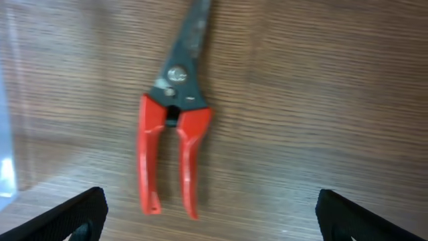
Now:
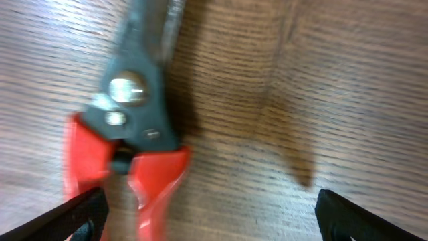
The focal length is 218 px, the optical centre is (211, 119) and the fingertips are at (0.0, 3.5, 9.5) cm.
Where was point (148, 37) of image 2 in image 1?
[187, 45]
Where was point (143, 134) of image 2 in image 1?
[185, 100]
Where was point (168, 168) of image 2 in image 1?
[199, 119]
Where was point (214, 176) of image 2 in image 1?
[224, 130]
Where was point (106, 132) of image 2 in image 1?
[163, 102]
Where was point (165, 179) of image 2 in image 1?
[196, 127]
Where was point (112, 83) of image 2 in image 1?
[169, 71]
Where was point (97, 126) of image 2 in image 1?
[158, 99]
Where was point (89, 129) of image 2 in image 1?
[153, 100]
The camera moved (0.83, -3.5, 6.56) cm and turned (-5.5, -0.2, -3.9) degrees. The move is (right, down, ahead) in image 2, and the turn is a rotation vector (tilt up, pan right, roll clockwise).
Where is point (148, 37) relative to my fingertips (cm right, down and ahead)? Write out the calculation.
Same point in image 1: (187, 45)
Lens distortion: small
Corrected for the turn = (187, 45) rotated by (5.5, 0.2, 3.9) degrees = (193, 19)
Disparity in x = 193 - 148 = 45 px
Pixels from centre = 193 - 211 = -18 px
Depth = (focal length * move right - pixels from centre * move ahead) / disparity = (218 * 0.83 - (-18) * 6.56) / 45 = (180.94 - (-118.08)) / 45 = 299.02 / 45 = 6.6 cm
Right of the camera = (x - centre x) * depth / focal length = (148 - 211) * 6.6 / 218 = -1.9 cm
Down from the camera = (y - centre y) * depth / focal length = (37 - 119) * 6.6 / 218 = -2.5 cm
From the fingertips = (right, down, depth) - fingertips = (-1.9, -2.5, 6.6) - (0.0, 3.5, 9.5) = (-1.9, -6.0, -2.9) cm
Between the fingers? no
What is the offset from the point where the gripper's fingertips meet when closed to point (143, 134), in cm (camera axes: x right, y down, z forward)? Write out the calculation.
Same point in image 1: (185, 100)
Lens distortion: small
Corrected for the turn = (185, 100) rotated by (5.5, 0.2, 3.9) degrees = (188, 77)
Disparity in y = 77 - 134 = -57 px
Pixels from centre = 77 - 119 = -42 px
Depth = (focal length * move down - pixels from centre * move ahead) / disparity = (218 * (-3.5) - (-42) * 6.56) / (-57) = (-763 - (-275.52)) / (-57) = -487.48 / (-57) = 8.6 cm
Right of the camera = (x - centre x) * depth / focal length = (143 - 211) * 8.6 / 218 = -2.7 cm
Down from the camera = (y - centre y) * depth / focal length = (134 - 119) * 8.6 / 218 = 0.6 cm
From the fingertips = (right, down, depth) - fingertips = (-2.7, 0.6, 8.6) - (0.0, 3.5, 9.5) = (-2.7, -2.9, -0.9) cm
Between the fingers? no
